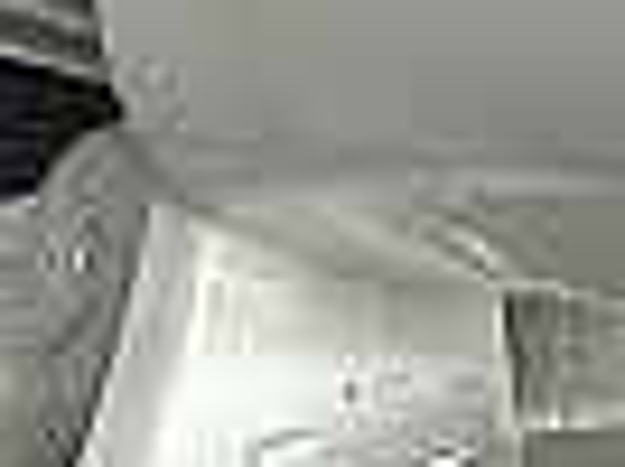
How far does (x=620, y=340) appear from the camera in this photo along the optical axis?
0.59 meters

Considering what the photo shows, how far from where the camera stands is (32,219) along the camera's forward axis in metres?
0.65

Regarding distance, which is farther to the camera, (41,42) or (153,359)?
(41,42)

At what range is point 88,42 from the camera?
73.1cm

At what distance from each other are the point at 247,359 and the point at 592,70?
0.22 meters

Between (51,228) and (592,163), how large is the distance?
45.5 cm

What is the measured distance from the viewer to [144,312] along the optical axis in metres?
0.35

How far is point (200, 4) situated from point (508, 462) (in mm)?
361

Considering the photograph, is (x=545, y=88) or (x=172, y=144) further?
(x=172, y=144)

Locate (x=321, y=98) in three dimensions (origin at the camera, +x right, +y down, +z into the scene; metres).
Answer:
(0.003, -0.040, 0.244)

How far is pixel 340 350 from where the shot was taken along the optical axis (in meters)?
0.41

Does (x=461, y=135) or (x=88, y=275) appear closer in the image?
(x=461, y=135)

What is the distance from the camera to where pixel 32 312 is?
2.037ft

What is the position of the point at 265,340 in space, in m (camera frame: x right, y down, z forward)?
(-0.020, 0.047, 0.372)

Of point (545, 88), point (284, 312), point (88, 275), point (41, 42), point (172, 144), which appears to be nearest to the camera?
point (545, 88)

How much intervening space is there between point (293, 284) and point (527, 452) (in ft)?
0.76

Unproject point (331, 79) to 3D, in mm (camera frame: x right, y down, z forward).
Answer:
(6, -44, 238)

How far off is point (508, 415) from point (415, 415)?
0.319ft

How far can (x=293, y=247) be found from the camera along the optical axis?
356mm

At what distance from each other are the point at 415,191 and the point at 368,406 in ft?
0.62

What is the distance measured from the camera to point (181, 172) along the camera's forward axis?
0.31 m

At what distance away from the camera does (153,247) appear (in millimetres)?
359

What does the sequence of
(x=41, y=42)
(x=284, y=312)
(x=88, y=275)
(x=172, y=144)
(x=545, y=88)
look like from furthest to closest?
1. (x=41, y=42)
2. (x=88, y=275)
3. (x=284, y=312)
4. (x=172, y=144)
5. (x=545, y=88)
